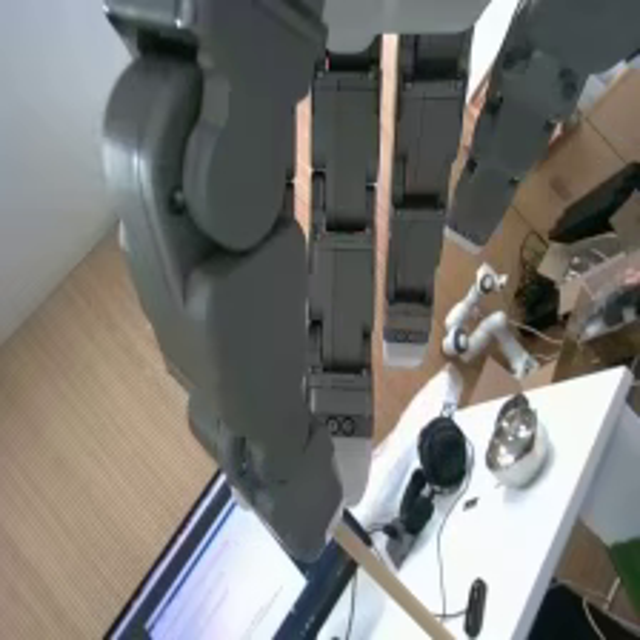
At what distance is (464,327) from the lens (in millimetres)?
2563

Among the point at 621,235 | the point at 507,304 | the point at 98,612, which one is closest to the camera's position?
the point at 621,235

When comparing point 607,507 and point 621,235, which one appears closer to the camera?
point 607,507

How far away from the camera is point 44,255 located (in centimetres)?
223.5

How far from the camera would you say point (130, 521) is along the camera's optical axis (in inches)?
92.99

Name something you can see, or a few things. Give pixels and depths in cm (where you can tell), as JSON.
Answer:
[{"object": "open box", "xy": [610, 315], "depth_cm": 181.6}, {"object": "chopstick", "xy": [390, 584]}, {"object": "white table", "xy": [487, 535], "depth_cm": 66.4}]

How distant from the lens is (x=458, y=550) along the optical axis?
71.1 cm

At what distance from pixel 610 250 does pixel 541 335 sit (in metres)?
0.648

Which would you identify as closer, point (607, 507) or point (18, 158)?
point (607, 507)

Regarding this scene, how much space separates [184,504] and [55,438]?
842 millimetres

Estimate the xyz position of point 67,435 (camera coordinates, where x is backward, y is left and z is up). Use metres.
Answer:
(-2.403, 1.590, -0.547)

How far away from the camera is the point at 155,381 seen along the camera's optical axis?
8.375ft

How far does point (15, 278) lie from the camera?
2.169 meters

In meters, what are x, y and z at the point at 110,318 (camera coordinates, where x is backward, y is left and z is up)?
(-2.574, 1.415, 0.000)

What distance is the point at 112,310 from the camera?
2585 mm

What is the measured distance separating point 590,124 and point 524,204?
2.373 feet

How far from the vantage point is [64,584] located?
7.347 ft

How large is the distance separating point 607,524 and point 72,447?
8.862ft
